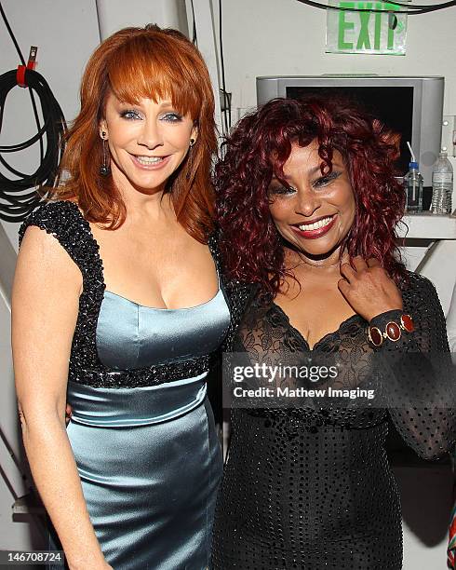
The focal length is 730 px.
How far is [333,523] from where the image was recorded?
1577mm

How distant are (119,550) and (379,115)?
1.85 meters

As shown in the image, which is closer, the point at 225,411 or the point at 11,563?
the point at 225,411

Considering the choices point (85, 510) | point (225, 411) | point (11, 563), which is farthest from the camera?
point (11, 563)

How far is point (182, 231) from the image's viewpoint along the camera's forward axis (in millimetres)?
1761

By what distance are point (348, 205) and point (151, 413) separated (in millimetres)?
646

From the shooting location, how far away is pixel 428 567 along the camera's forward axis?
2975mm

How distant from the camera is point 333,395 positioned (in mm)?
1607

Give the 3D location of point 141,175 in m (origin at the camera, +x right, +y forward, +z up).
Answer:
(-0.18, 1.55, 0.23)

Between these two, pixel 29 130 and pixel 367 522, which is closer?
pixel 367 522

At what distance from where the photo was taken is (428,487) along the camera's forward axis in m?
2.95

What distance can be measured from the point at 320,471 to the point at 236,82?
203 centimetres

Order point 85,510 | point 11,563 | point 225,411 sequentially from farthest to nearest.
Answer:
1. point 11,563
2. point 225,411
3. point 85,510

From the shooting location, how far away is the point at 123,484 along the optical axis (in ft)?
5.43

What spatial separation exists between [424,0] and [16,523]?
2.90m

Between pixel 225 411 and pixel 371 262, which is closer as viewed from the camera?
pixel 371 262

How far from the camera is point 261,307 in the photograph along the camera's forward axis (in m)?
1.70

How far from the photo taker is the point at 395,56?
307cm

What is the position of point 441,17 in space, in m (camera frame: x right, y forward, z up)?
(0.88, 3.00, 1.10)

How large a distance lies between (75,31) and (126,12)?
0.73m

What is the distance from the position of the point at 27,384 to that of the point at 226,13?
7.15ft

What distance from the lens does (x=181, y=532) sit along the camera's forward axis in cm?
177

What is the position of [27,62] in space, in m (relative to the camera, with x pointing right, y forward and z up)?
(-0.89, 3.22, 0.98)
